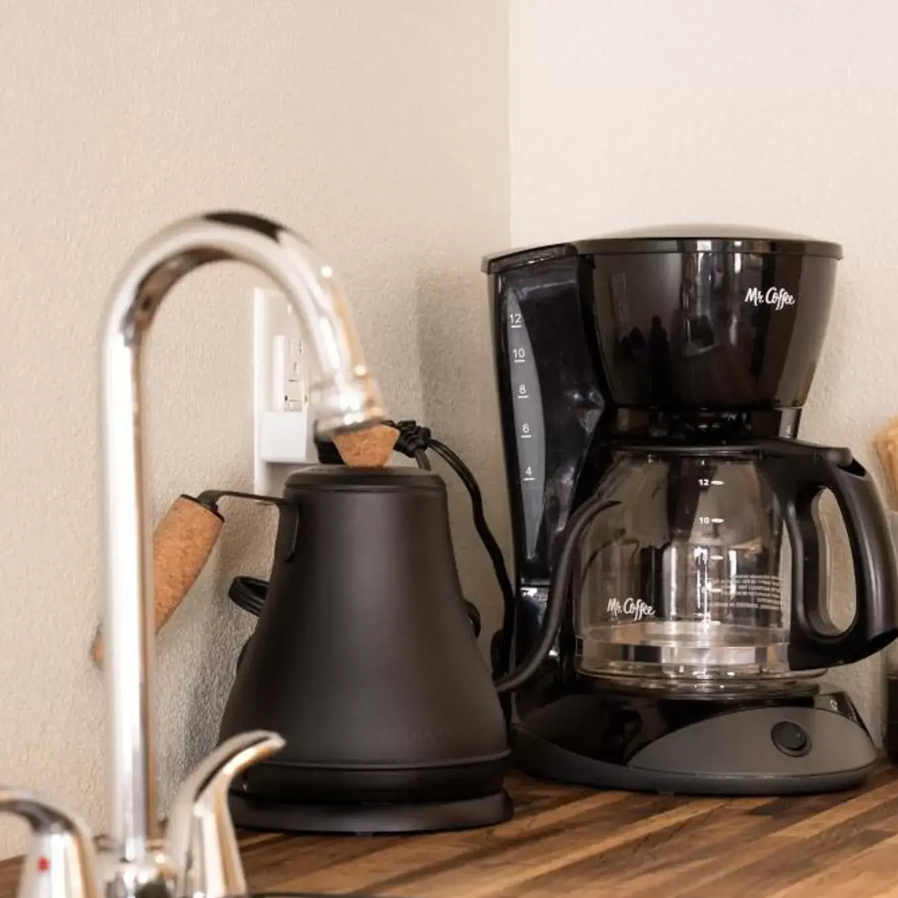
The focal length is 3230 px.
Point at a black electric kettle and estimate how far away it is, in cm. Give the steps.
Pixel: (364, 663)
Edges: (344, 469), (385, 828)
Span in the image = √((385 - 344)² + (828 - 469)²) = 361 px
Actual span ≈ 19.3 cm
Distance = focal length × actual span / span in the image = 3230 × 19.3 / 361 = 172.7 cm
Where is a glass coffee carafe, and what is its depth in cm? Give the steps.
Pixel: (726, 570)
Edges: (576, 599), (888, 542)
Span in the image = √((888 - 576)² + (599 - 542)²) = 317 px
Actual span ≈ 18.8 cm
Distance = focal length × actual span / span in the image = 3230 × 18.8 / 317 = 191.6 cm
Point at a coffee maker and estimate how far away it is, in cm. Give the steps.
Pixel: (682, 518)
Edges: (645, 235), (714, 792)
Span in the image = √((714 - 645)² + (792 - 235)²) = 561 px
Actual span ≈ 33.4 cm
Distance = focal length × actual span / span in the image = 3230 × 33.4 / 561 = 192.3 cm
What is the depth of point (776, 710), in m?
1.88
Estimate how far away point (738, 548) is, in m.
1.93
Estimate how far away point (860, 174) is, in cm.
208.4
